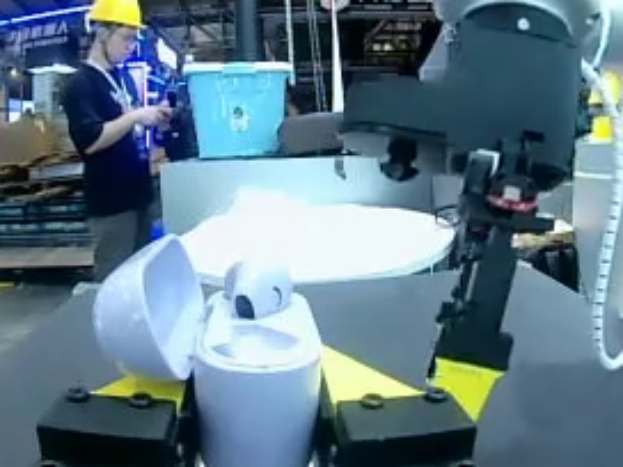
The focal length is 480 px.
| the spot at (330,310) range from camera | 58.2 cm. |
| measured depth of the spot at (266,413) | 9.1 cm. |
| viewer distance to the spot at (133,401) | 8.7 cm. |
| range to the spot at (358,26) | 508.3 cm. |
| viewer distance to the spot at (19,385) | 36.6 cm. |
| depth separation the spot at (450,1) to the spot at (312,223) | 98.0 cm. |
